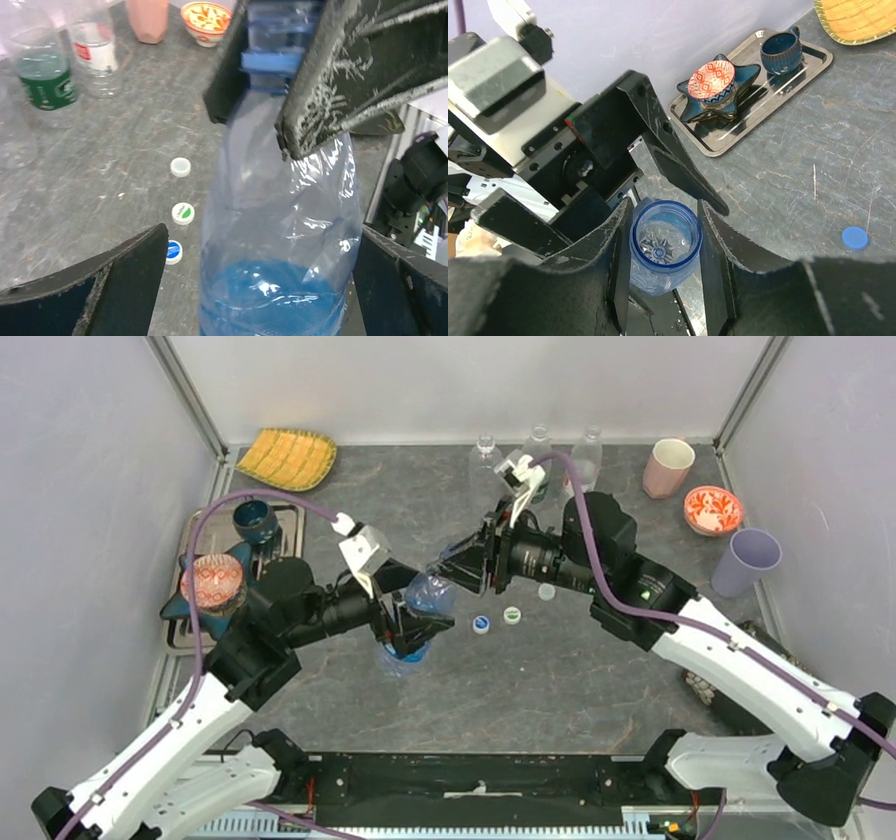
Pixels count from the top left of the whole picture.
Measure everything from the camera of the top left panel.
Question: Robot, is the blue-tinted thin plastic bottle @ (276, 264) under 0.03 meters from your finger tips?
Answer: no

